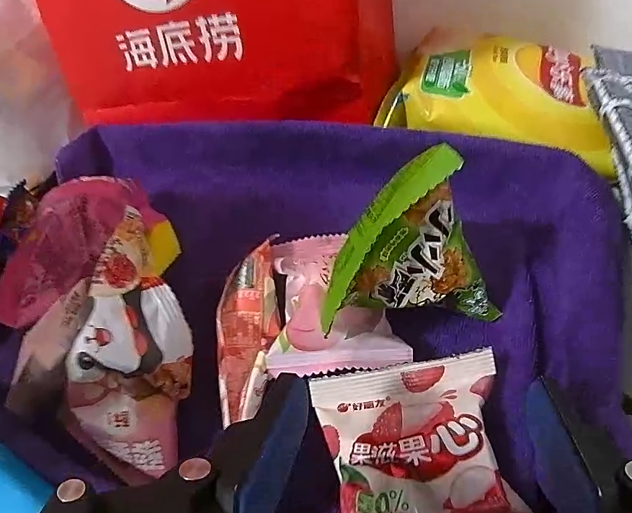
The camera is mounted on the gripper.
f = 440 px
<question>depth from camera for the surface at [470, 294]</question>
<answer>The surface at [470, 294] sits about 0.163 m away.</answer>
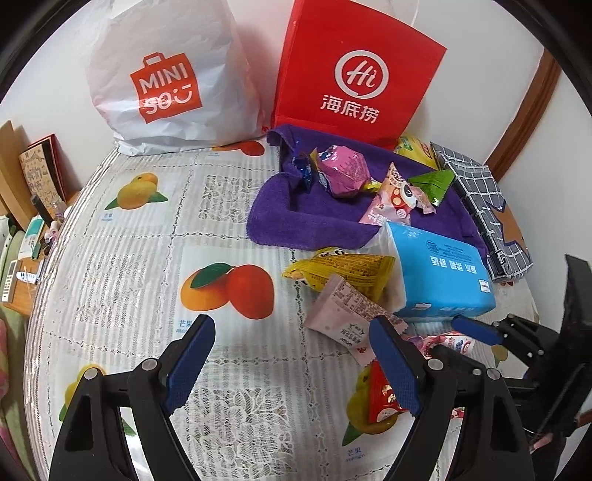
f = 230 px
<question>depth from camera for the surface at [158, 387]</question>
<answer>The surface at [158, 387] sits about 0.060 m away.</answer>
